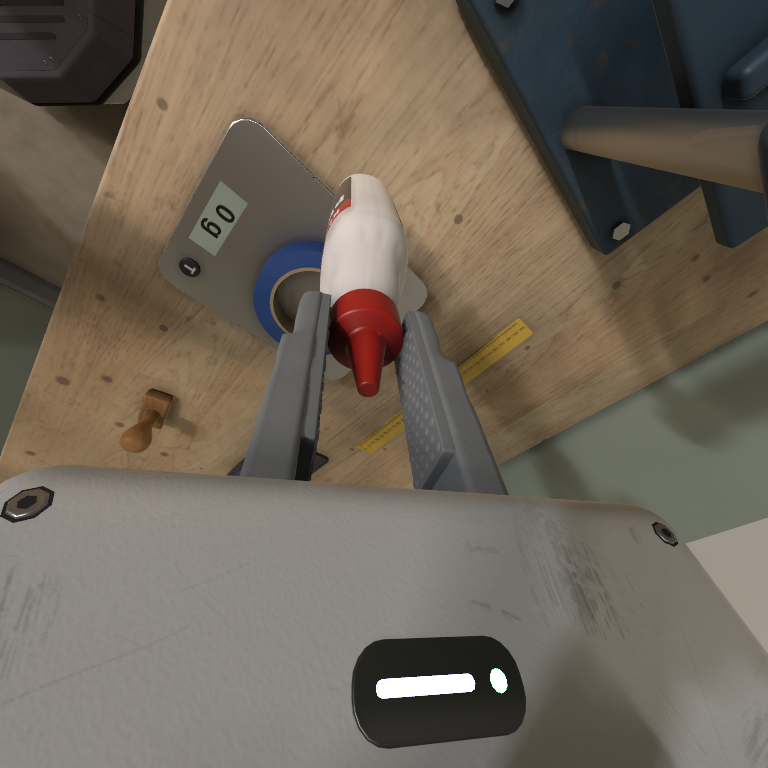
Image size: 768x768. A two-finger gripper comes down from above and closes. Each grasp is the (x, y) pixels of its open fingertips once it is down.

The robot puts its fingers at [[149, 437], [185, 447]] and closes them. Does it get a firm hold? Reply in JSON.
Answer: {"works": false, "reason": "finger_hits_object"}

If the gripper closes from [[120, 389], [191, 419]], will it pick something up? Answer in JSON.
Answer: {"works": false, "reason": "misses"}

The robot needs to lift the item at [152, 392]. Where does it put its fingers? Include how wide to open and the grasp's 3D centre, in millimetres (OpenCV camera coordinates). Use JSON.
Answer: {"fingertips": [[117, 423], [165, 437]], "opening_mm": 53, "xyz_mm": [-303, 58, 400]}

